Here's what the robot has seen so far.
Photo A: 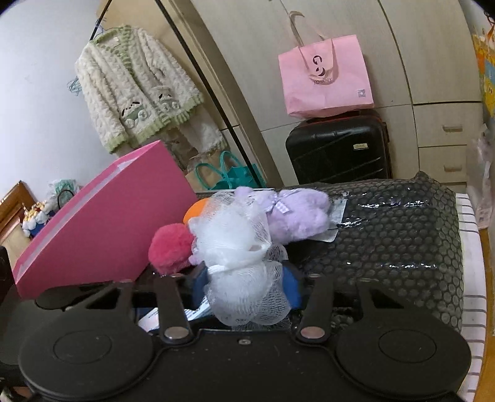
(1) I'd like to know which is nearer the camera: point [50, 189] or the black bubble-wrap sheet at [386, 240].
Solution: black bubble-wrap sheet at [386, 240]
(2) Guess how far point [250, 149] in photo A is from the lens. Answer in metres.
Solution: 1.260
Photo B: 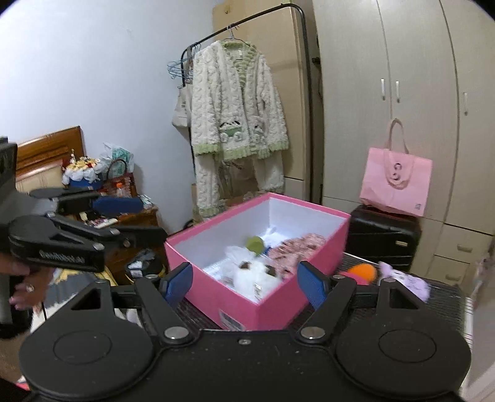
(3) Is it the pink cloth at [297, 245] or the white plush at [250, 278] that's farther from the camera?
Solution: pink cloth
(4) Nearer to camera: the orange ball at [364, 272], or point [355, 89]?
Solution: orange ball at [364, 272]
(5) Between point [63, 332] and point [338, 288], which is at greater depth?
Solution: point [338, 288]
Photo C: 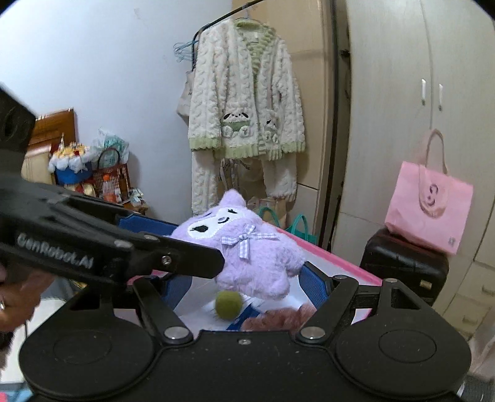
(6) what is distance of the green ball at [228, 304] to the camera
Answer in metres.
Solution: 0.299
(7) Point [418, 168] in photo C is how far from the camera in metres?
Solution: 0.648
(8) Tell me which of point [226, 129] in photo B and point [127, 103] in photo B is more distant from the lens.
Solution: point [127, 103] in photo B
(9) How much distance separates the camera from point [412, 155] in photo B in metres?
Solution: 0.828
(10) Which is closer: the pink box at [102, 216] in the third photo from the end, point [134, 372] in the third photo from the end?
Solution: point [134, 372] in the third photo from the end
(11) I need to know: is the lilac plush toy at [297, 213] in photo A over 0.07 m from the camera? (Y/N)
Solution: Y
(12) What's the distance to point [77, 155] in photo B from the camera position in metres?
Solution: 1.072
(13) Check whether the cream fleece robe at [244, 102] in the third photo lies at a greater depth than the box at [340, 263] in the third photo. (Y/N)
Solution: Y
